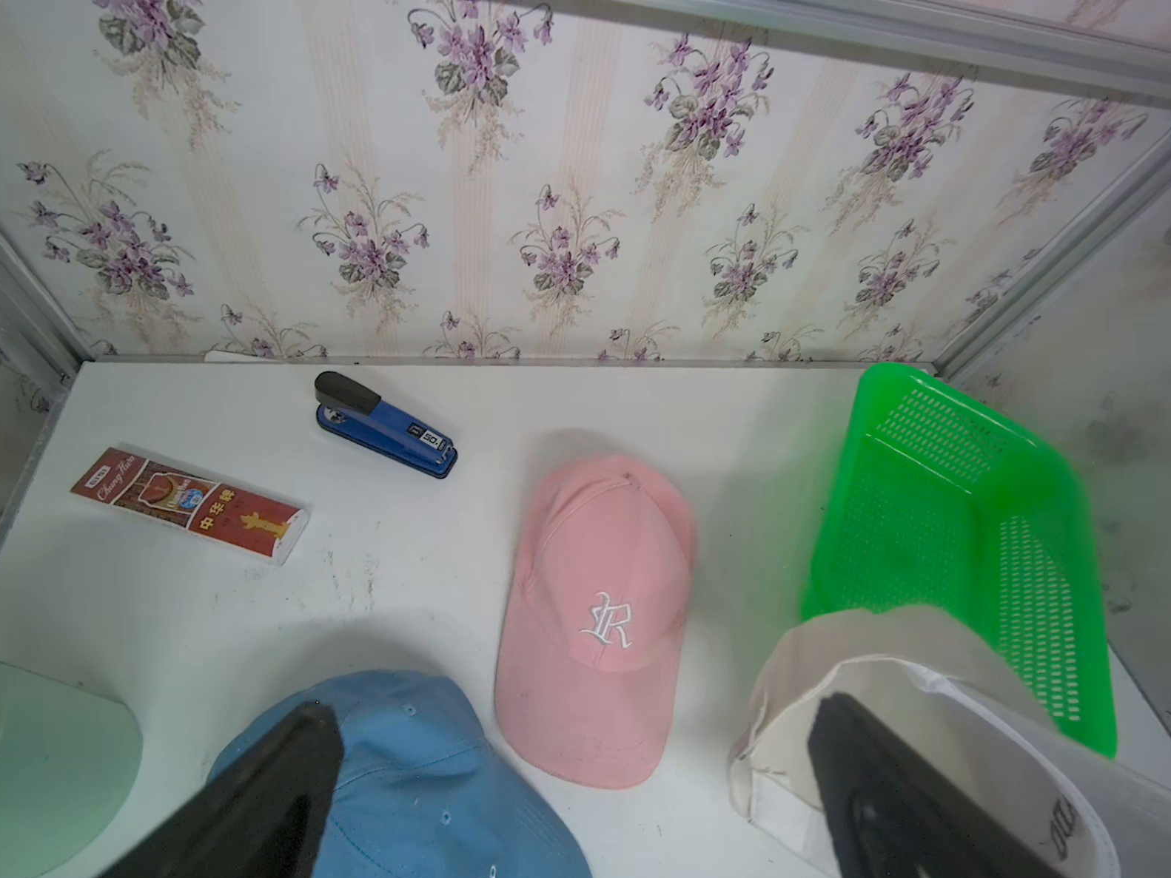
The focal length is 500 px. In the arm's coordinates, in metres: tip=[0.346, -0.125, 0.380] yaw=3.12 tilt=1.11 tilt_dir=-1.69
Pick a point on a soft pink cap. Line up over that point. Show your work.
Soft pink cap: at (594, 599)
Where the gripper would land: (492, 797)
Gap right in the picture ≈ 0.068 m
Gap up in the picture ≈ 0.125 m
Picture right, in the arm's axes = (cos(yaw), sin(yaw)) = (cos(3.12), sin(3.12)) = (-1.000, 0.022)
Picture up, in the arm's axes = (-sin(yaw), cos(yaw)) = (-0.022, -1.000)
Move = gap right · picture right + gap up · picture up = 0.068 · (-1.000, 0.022) + 0.125 · (-0.022, -1.000) = (-0.071, -0.124) m
Goal = tip + move = (0.346, -0.125) + (-0.071, -0.124) = (0.275, -0.249) m
Distance to move = √((-0.071)² + (-0.124)²) = 0.143 m
Lined up before moving (within 0.02 m)? 0.143 ≥ 0.02, so no
